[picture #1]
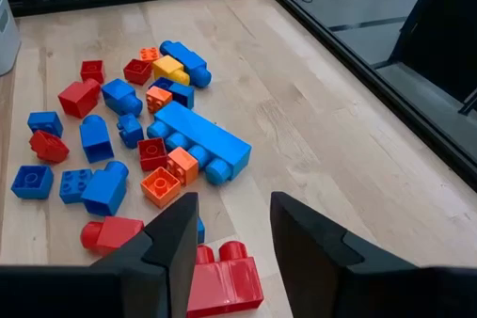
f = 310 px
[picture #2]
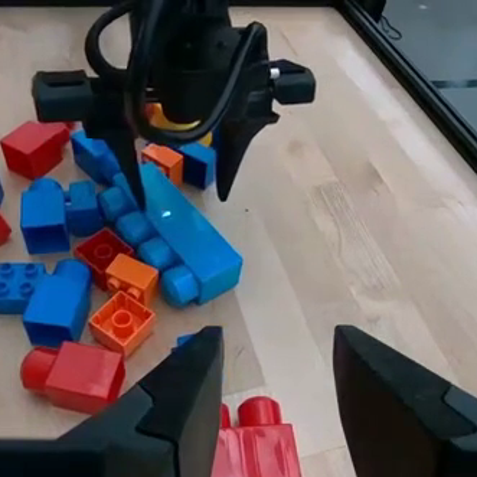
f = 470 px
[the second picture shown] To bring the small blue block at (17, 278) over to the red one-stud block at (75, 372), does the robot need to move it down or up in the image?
down

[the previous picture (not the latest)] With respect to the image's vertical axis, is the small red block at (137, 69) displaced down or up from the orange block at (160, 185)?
up

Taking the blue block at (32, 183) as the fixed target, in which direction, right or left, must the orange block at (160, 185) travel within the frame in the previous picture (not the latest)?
left

